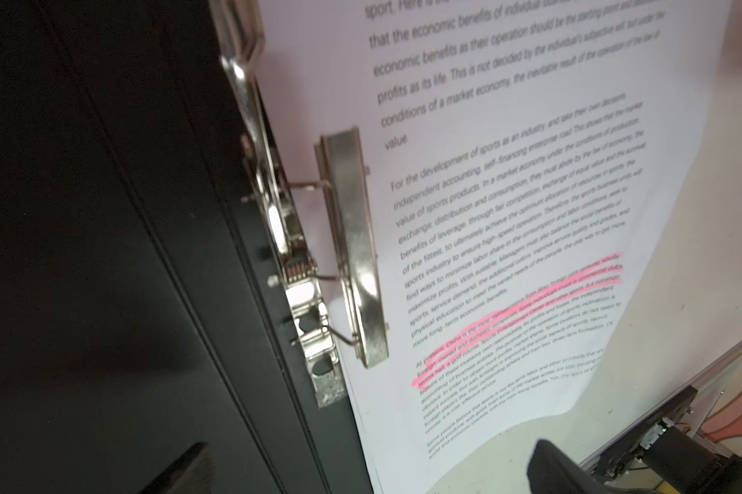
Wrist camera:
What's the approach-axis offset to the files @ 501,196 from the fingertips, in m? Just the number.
0.076
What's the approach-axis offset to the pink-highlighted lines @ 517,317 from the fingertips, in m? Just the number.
0.093
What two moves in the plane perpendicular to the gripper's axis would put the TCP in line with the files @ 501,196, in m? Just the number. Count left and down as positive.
-0.060, -0.056
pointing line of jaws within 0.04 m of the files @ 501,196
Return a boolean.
false
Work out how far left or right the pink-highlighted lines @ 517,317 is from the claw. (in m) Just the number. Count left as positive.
-0.088
